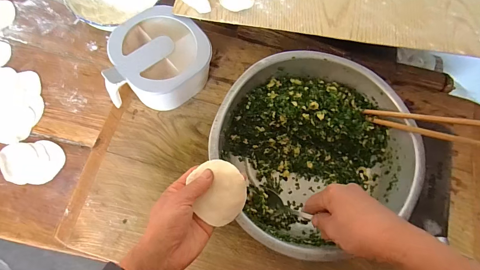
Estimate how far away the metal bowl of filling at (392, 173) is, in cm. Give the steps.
Edges: (208, 155), (425, 155)
Actual size ≈ 31.9 cm
Size in pixels = 425 − 208 = 217 px
Focal length ≈ 290 px
Distance from the camera = focal length × actual size ÷ size in pixels = 290 × 31.9 ÷ 217 = 42.6 cm
